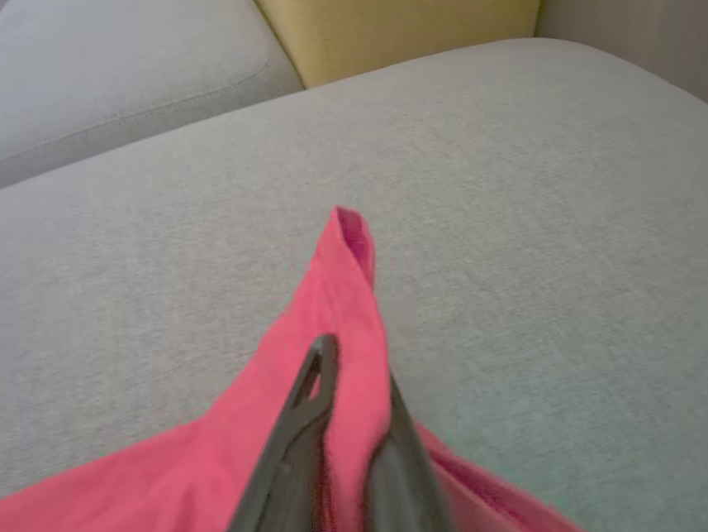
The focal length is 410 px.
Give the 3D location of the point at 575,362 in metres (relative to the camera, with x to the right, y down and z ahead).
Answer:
(0.100, 0.044, 0.183)

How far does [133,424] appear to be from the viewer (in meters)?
0.18

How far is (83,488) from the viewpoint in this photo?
6.15 inches

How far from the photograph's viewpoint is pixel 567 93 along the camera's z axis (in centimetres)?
33.3

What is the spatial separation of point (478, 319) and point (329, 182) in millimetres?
135

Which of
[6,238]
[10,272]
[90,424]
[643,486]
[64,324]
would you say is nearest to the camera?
[643,486]

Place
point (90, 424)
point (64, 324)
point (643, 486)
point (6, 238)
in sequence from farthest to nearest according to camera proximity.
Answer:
point (6, 238) → point (64, 324) → point (90, 424) → point (643, 486)

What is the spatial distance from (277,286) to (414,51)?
424 mm

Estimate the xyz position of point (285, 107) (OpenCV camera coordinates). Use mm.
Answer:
(-59, -136, 365)

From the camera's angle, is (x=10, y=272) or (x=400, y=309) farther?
(x=10, y=272)

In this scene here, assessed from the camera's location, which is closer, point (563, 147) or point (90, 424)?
point (90, 424)

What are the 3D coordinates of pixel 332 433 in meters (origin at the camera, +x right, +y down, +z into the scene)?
(-0.004, 0.032, 0.075)

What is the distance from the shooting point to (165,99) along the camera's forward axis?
1.651 ft

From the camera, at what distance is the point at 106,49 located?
1.821 ft

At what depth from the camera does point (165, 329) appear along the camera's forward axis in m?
0.21

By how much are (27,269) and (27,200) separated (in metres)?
0.10

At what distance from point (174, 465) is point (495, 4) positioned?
0.58 meters

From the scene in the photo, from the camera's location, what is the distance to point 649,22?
42.5cm

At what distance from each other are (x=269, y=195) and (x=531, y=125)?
0.19 meters

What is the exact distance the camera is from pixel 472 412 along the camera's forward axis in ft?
0.56

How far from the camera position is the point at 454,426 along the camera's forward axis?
169mm

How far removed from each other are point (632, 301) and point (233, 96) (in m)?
0.49

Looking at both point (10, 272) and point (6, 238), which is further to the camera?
point (6, 238)
